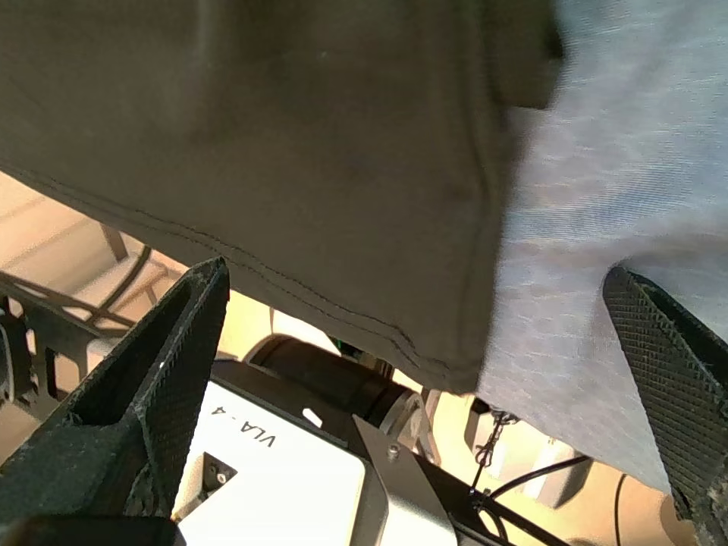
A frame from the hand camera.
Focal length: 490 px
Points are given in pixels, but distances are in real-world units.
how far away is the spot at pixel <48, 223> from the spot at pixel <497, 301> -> 143.9 centimeters
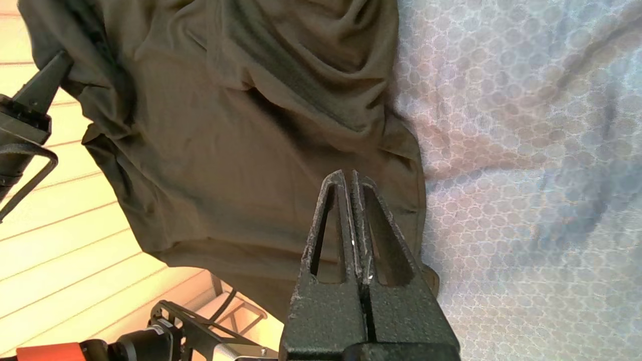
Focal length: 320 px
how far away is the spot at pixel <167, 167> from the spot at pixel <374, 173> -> 25.3 centimeters
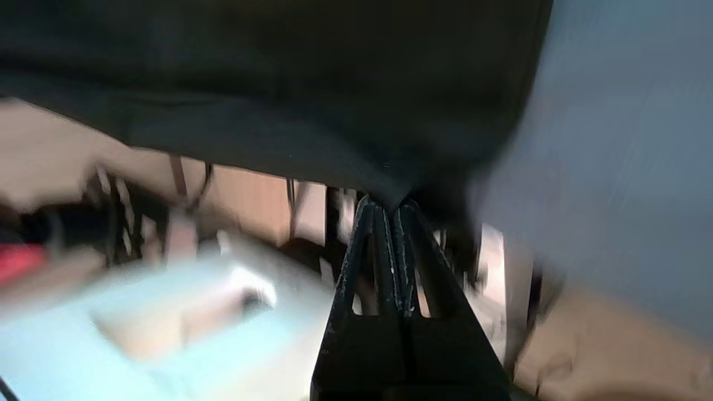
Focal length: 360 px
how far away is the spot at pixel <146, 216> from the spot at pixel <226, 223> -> 13.4 centimeters
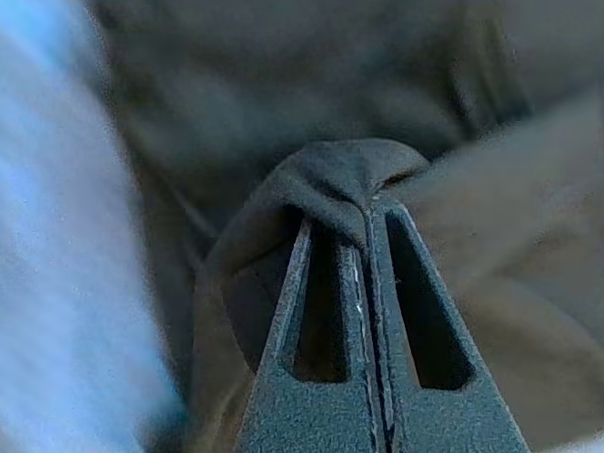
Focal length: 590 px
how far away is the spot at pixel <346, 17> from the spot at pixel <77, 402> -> 18.6 centimeters
